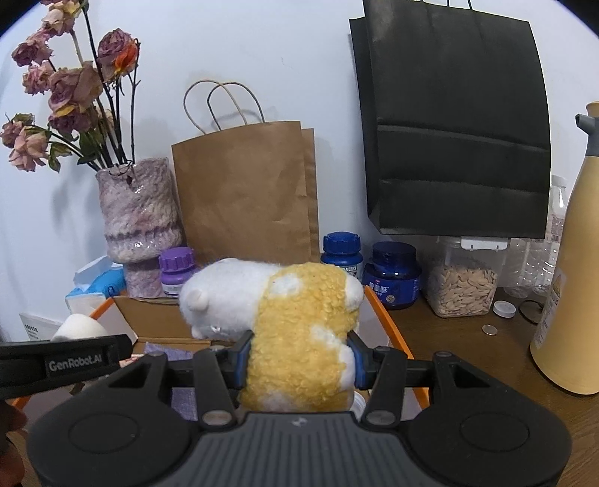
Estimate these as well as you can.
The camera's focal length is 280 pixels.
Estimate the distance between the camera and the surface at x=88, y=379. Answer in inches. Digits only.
3.8
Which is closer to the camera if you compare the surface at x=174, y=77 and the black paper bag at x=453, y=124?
black paper bag at x=453, y=124
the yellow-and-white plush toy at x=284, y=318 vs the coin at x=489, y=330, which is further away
coin
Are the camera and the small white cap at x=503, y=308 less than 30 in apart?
yes
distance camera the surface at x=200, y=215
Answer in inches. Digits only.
15.1
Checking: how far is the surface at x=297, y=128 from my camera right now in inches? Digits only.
12.9
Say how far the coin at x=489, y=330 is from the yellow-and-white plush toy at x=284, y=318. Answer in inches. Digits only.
12.9
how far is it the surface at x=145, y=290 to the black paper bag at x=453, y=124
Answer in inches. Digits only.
19.0
